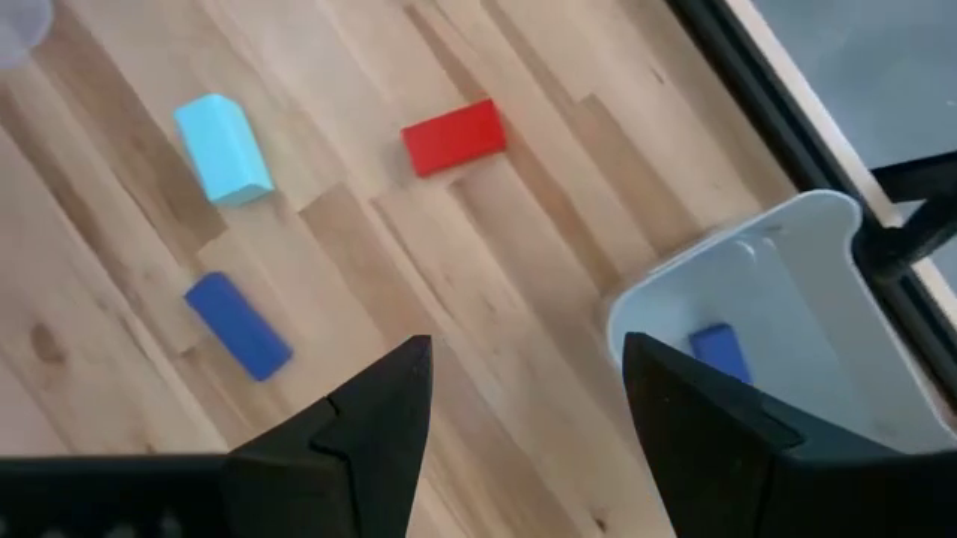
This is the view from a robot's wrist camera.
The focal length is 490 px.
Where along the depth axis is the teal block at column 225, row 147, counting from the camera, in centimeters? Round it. 29 cm.
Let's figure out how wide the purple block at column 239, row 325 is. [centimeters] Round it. 3 cm.
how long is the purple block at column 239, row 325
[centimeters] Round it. 8 cm.
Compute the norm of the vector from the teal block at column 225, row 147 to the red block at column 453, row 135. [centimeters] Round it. 14 cm.
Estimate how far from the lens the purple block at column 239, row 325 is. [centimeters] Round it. 31 cm.
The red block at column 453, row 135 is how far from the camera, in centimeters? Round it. 31 cm.
